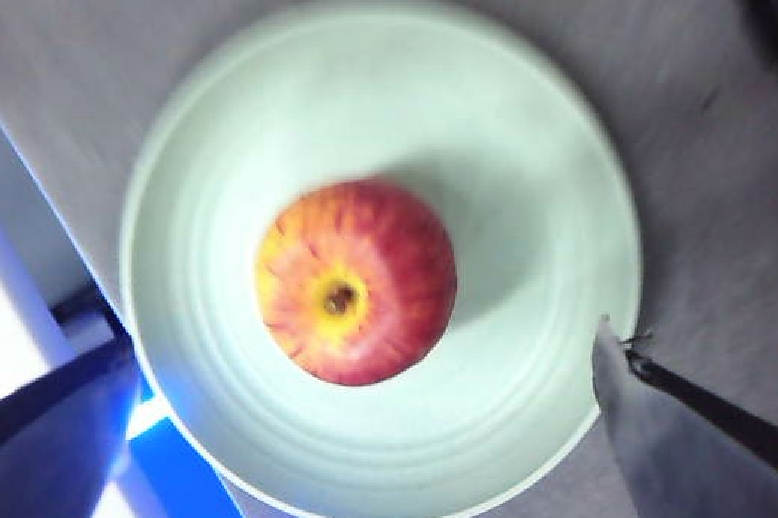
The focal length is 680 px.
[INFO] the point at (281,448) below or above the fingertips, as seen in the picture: below
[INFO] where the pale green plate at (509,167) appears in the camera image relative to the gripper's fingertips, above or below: above
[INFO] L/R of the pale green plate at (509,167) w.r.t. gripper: right
